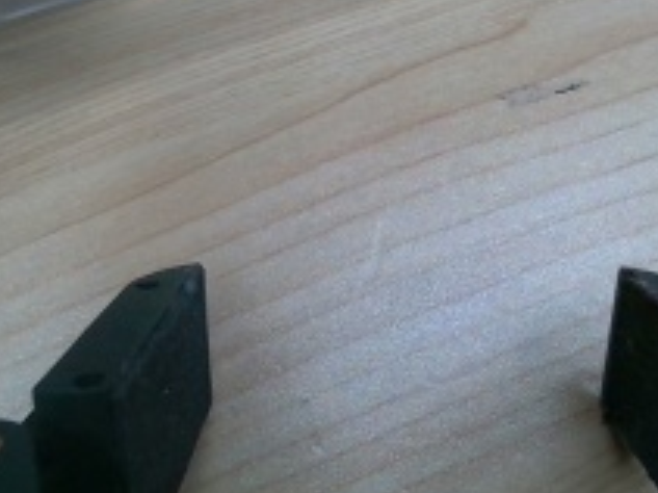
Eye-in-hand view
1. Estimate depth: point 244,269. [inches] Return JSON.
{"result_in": 5.8}
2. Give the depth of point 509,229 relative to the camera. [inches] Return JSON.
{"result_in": 6.0}
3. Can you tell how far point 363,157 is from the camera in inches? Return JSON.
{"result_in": 6.3}
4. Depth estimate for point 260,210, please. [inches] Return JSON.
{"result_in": 6.0}
